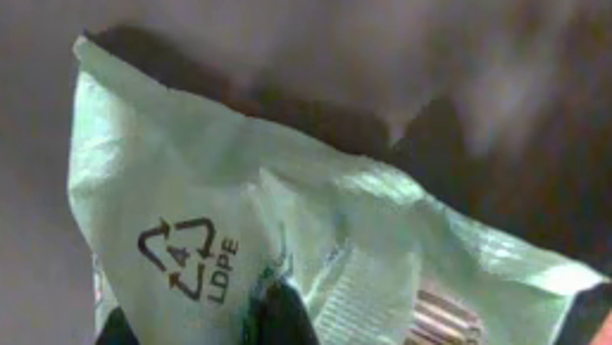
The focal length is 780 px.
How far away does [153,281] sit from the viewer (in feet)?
0.283

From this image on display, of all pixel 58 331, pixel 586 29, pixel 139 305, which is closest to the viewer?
pixel 139 305

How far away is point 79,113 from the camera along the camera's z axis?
0.099 meters

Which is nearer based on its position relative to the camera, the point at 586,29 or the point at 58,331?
the point at 58,331

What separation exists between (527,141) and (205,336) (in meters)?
0.069

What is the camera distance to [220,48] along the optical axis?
105mm

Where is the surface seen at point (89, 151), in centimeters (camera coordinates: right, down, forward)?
(-2.8, -0.3, 9.8)

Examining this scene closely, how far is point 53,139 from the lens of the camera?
0.100 metres

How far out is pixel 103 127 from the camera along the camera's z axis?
97 millimetres

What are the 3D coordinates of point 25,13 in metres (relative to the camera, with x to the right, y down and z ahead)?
(-0.036, -0.020, 0.093)

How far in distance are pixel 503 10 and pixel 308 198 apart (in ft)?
0.140

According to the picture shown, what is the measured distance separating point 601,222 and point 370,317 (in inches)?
1.57

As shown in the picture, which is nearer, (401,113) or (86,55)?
(86,55)

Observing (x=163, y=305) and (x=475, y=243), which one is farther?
(x=475, y=243)

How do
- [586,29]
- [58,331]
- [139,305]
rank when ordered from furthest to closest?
[586,29] → [58,331] → [139,305]

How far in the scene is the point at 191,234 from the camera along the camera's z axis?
92mm

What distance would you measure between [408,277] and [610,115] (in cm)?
4.3

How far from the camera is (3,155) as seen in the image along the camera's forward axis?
98 mm

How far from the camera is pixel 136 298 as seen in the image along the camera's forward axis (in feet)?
0.279

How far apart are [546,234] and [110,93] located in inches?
2.85

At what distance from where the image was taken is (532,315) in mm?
123

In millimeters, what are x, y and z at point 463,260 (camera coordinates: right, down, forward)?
(22, 13, 122)
